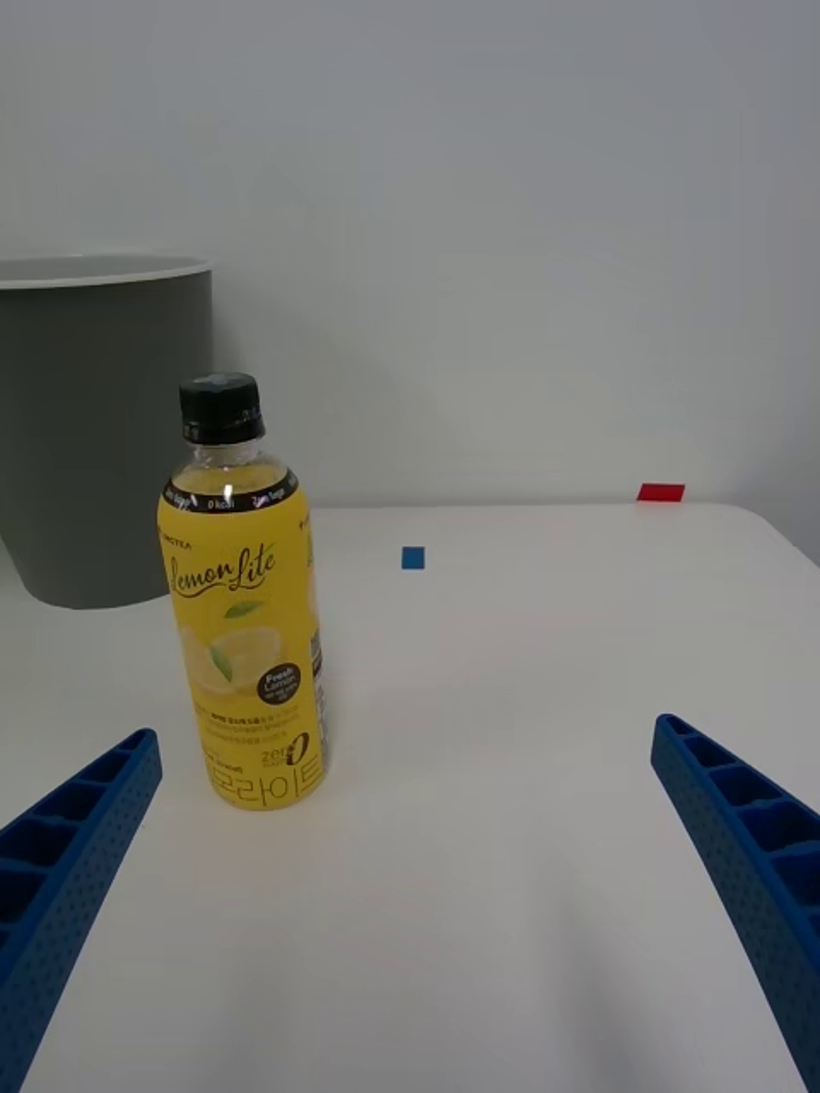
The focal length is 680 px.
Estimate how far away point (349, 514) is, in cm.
63.9
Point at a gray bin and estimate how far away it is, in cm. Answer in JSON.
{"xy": [89, 400], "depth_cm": 41.3}
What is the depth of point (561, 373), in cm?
59.8
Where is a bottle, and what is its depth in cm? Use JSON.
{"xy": [238, 543], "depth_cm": 25.9}
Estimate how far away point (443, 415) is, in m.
0.62
